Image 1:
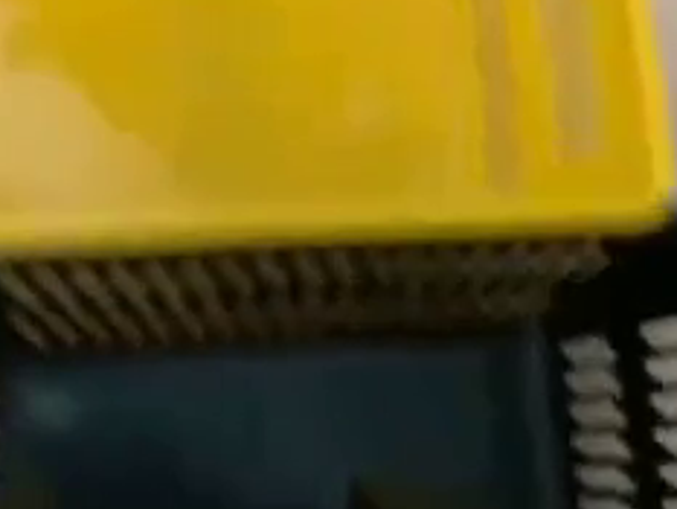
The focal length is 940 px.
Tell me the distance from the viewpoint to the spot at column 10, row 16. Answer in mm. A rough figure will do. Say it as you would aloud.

Two hundred twenty-six millimetres

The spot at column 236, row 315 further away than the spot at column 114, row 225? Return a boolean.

True

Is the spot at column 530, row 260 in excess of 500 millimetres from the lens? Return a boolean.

False

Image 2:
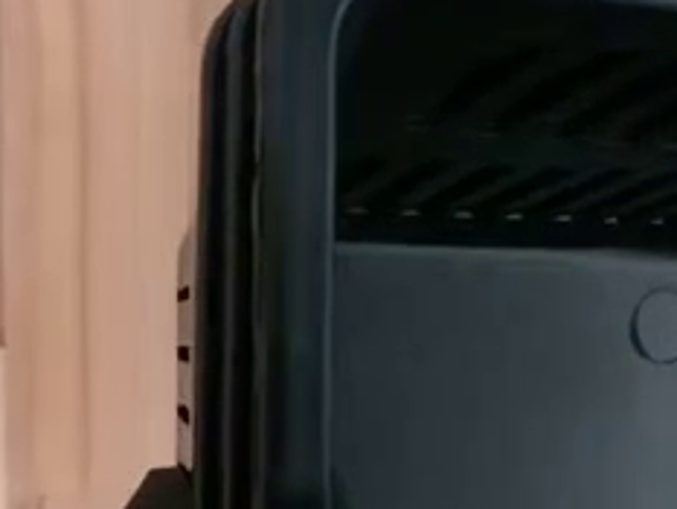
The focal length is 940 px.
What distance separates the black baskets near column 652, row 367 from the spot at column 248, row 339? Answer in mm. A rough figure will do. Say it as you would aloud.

One hundred thirty-one millimetres

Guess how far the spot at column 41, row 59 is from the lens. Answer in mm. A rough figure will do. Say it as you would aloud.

Three hundred four millimetres

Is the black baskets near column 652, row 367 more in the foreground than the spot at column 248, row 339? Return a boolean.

False

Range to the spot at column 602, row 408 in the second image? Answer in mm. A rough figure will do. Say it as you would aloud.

One hundred eighty-seven millimetres

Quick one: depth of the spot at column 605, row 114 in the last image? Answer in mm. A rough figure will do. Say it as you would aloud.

One hundred thirty millimetres

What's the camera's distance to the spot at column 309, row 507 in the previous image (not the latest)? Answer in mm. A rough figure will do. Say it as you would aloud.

Two hundred sixteen millimetres

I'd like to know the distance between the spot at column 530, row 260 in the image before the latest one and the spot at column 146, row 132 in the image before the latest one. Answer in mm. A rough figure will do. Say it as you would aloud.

Ninety-three millimetres

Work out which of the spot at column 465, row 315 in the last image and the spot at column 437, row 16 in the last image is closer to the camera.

The spot at column 437, row 16 in the last image

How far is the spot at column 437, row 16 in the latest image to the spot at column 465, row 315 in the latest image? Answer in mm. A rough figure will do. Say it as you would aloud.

Eighty-eight millimetres

